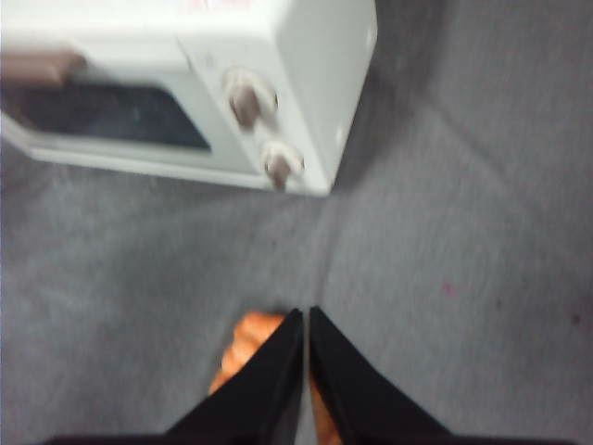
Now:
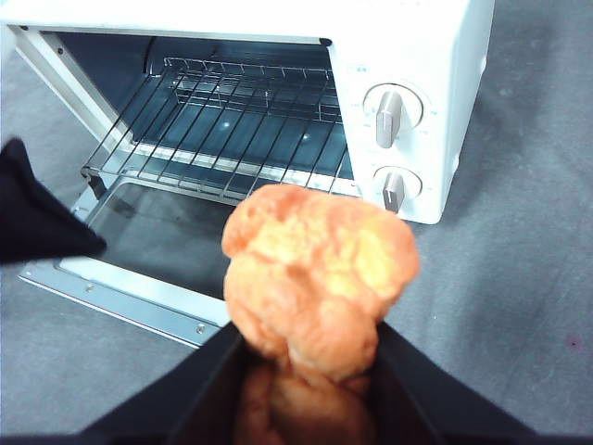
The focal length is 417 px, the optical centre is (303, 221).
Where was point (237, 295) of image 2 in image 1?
moved
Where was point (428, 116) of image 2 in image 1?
[281, 99]
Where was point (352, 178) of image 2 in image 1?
[249, 158]
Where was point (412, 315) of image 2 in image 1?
[312, 278]
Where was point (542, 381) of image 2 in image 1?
[419, 323]
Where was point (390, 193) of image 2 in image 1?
[273, 170]
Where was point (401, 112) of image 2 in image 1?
[257, 97]
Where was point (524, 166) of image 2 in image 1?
[414, 132]
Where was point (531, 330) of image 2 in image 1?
[412, 280]
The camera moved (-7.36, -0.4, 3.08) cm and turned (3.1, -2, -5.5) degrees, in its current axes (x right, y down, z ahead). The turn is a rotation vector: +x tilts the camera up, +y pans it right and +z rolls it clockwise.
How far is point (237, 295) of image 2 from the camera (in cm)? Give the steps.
In image 1: it moved, so can't triangulate
Estimated depth ≈ 10.1 cm
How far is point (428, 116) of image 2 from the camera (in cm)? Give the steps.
In image 1: (281, 99)
Lens distortion: small
Corrected for the turn = (281, 99) rotated by (-3.1, 2, 5.5) degrees = (306, 122)
Parallax in x = 306 − 428 = -122 px
Pixels from centre = 306 − 303 = 3 px
Depth = (focal length × move right − pixels from centre × move ahead) ÷ parallax = (417 × (-7.36) − 3 × 3.08) ÷ (-122) = (-3069.12 − 9.24) ÷ (-122) = -3078.36 ÷ (-122) = 25.2 cm
